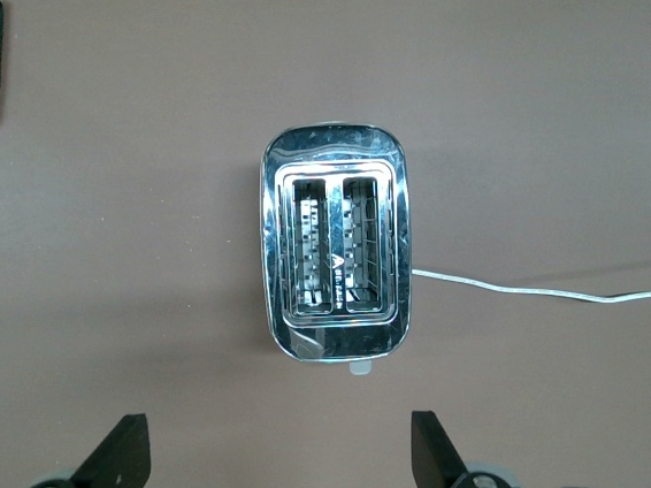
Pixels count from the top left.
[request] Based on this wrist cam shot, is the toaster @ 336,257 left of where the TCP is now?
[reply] no
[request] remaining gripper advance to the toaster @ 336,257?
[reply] 0.302 meters
